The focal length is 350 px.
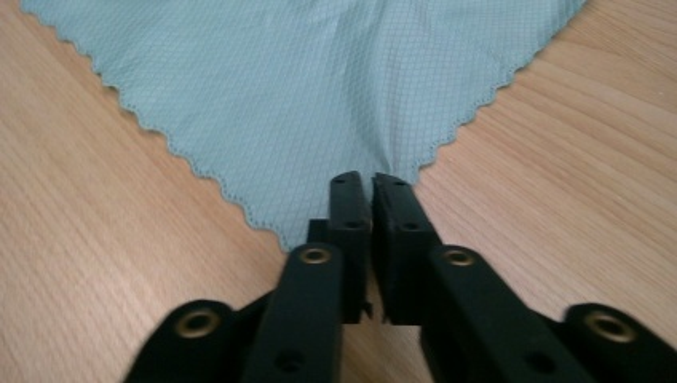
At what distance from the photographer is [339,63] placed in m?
0.15

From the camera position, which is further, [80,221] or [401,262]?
[80,221]

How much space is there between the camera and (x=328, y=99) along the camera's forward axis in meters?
0.14

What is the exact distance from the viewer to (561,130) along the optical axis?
13.5 cm

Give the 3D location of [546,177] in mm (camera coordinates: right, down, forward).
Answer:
(76, -5, 125)

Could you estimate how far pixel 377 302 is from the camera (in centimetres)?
9.0

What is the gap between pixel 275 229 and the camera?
112mm

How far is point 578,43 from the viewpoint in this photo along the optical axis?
0.16 m

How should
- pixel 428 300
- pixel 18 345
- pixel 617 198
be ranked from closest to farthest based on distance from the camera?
1. pixel 428 300
2. pixel 18 345
3. pixel 617 198

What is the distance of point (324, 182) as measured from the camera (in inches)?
4.24

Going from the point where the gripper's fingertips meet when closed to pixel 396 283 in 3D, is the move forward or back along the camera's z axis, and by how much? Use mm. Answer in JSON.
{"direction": "back", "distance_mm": 37}

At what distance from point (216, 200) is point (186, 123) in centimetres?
3.6

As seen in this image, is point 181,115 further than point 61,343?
Yes

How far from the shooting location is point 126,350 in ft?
0.31

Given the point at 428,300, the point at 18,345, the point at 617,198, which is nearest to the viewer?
the point at 428,300

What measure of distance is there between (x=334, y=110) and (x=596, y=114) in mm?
106

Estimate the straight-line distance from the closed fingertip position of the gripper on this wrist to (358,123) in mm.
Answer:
38

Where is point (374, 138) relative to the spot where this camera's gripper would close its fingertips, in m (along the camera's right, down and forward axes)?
(0.005, -0.026, 0.018)

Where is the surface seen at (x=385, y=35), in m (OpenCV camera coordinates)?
(0.021, -0.069, 0.154)

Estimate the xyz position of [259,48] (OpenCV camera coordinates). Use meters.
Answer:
(-0.034, -0.061, 0.149)

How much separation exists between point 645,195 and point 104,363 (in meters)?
0.18

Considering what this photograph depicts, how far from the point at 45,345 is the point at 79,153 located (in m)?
0.06

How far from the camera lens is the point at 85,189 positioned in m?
0.12

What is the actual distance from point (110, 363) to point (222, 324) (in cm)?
6.1

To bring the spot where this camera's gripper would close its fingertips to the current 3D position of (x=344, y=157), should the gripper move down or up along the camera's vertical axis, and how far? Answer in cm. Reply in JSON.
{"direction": "up", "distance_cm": 1.8}

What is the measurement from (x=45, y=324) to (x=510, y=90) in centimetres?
18.0

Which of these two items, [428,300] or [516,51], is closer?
[428,300]
